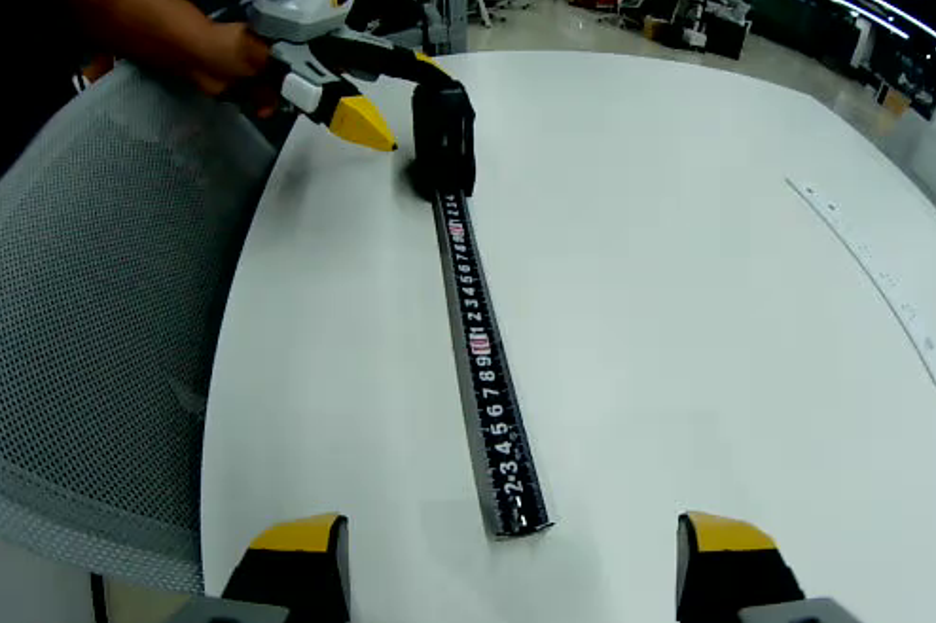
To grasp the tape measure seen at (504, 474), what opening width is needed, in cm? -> About 2.6 cm.
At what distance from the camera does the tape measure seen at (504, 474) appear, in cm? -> Roughly 17.3 cm.
